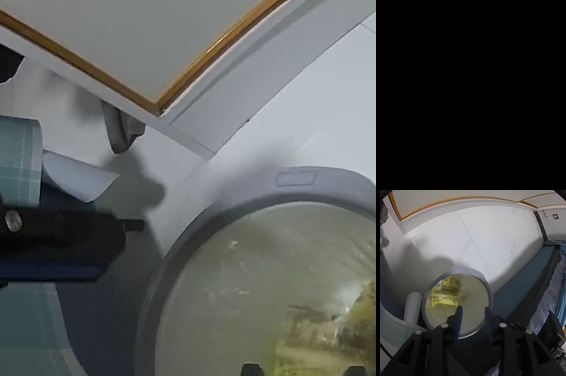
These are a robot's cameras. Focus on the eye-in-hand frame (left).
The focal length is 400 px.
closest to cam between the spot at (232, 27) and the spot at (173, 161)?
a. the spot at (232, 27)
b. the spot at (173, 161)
a.
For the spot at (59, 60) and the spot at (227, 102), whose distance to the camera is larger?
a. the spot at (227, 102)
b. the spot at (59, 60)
a.
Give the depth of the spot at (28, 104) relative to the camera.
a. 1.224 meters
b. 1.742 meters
a.
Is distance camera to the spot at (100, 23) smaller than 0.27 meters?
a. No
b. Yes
a.
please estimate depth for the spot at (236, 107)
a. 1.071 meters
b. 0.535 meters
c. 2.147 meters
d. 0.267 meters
b.
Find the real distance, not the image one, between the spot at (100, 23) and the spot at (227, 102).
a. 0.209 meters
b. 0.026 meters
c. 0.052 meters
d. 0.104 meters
a.
